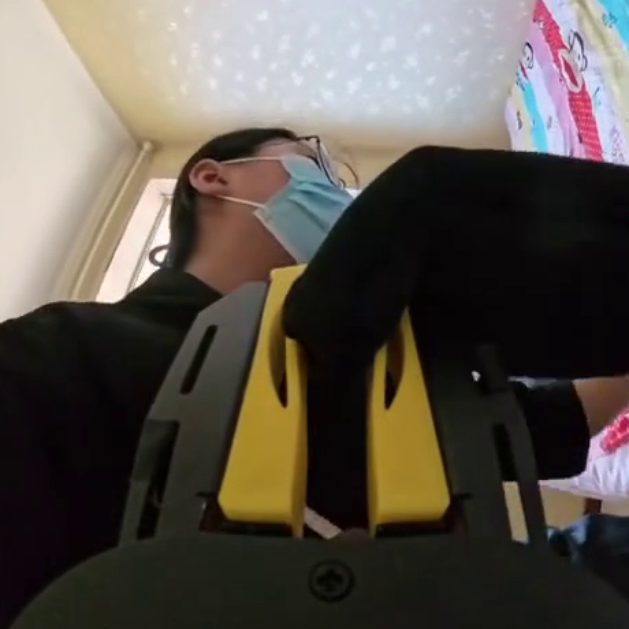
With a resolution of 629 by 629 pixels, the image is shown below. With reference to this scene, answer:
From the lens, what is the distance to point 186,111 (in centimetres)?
215.3

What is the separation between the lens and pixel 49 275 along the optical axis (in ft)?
6.963

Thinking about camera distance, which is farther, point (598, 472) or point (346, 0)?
point (346, 0)

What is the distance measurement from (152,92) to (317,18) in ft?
3.944

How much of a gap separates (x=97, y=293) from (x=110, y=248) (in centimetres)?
31.5

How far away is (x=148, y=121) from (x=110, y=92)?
0.337 metres

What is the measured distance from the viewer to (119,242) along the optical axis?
2346 mm

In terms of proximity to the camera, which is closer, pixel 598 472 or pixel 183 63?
pixel 598 472

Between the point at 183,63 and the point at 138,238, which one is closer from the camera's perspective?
the point at 183,63

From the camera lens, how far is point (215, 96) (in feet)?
6.536

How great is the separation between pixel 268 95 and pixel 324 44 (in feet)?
1.629

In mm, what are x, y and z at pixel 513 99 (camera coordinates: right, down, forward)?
(939, -1005, 1471)

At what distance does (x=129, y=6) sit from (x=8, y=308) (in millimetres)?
1807

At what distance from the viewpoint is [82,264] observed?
7.369ft

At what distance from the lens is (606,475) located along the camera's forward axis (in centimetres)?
59.9

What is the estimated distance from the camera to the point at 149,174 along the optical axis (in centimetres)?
250.4

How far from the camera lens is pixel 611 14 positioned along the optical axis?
564mm

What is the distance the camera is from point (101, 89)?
201.1 cm

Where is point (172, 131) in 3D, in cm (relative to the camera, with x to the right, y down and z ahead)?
(-99.6, -124.4, 235.7)

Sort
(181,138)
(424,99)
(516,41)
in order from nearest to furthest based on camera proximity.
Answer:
1. (516,41)
2. (424,99)
3. (181,138)

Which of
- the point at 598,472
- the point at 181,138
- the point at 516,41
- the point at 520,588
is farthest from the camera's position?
the point at 181,138

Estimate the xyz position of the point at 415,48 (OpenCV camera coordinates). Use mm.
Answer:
(453, -1207, 1441)

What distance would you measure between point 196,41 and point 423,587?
2217 millimetres
